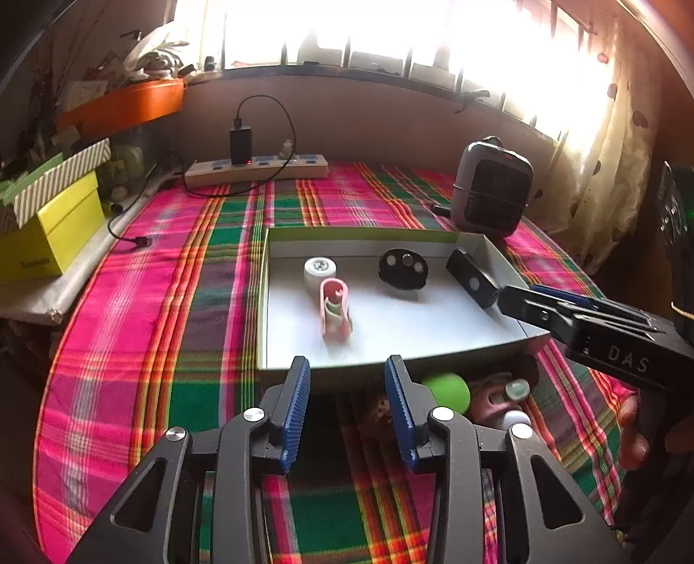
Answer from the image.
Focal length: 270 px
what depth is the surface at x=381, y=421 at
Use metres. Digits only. 0.133
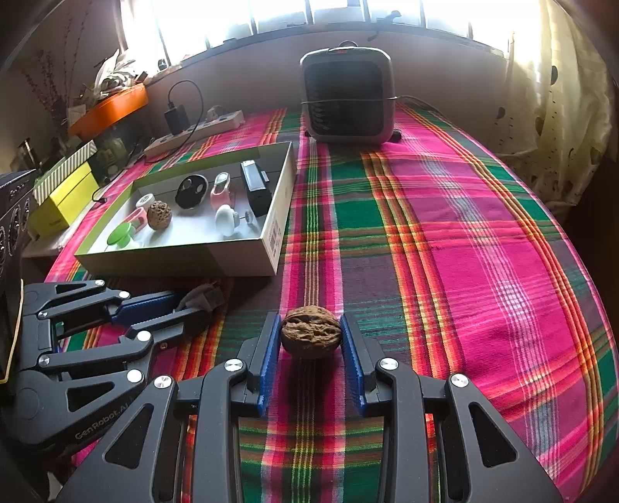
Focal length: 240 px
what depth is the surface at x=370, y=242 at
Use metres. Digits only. 0.171
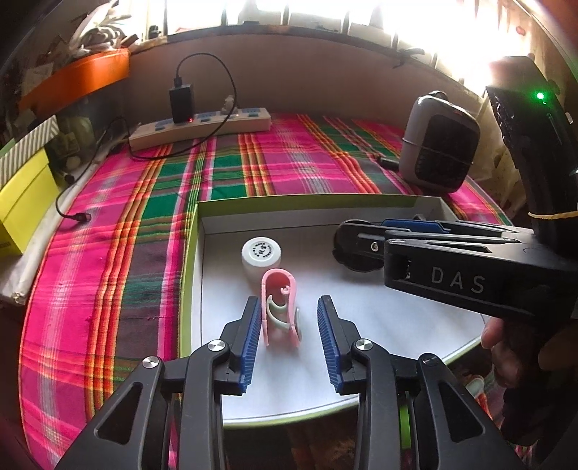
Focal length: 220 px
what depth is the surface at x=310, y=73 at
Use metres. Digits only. 0.393
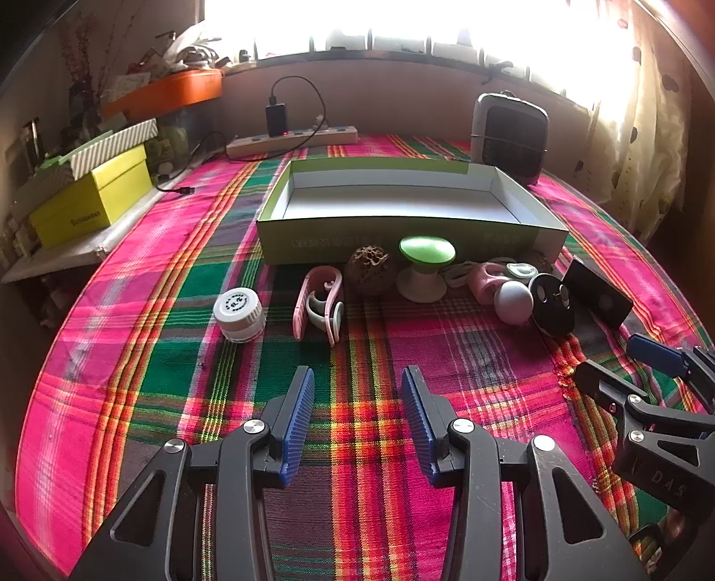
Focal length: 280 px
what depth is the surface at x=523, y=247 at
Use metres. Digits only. 0.182
